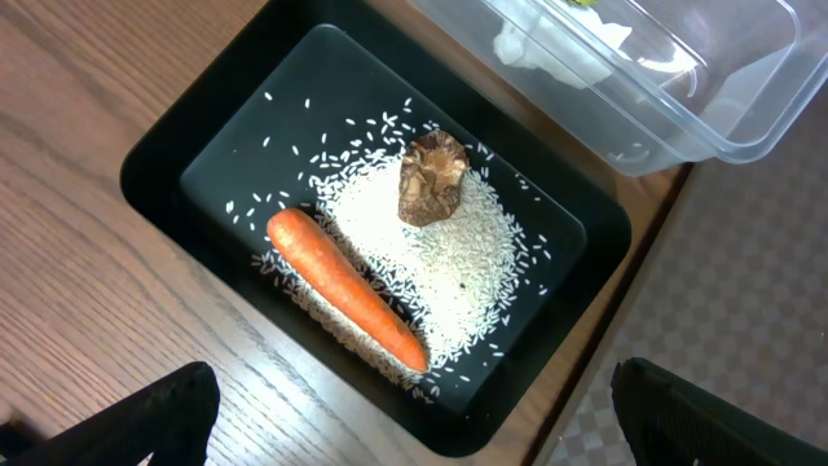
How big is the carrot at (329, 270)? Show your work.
True size ~ 13.4 cm
Edges: (274, 215), (426, 367)
Size in the image = sqrt((426 - 274)**2 + (367 - 215)**2) = 215 px
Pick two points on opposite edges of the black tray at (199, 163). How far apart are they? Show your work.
True size ~ 27.2 cm
Edges: (205, 71), (554, 350)
Size in the image = sqrt((554 - 205)**2 + (350 - 71)**2) = 447 px
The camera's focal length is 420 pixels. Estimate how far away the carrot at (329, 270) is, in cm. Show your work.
Depth = focal length * true size / size in the image = 420 * 13.4 / 215 = 26.2 cm
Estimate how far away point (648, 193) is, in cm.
30.2
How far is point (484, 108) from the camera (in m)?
0.27
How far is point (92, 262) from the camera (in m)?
0.28
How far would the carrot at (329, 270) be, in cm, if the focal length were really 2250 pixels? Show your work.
Depth = focal length * true size / size in the image = 2250 * 13.4 / 215 = 140.2 cm
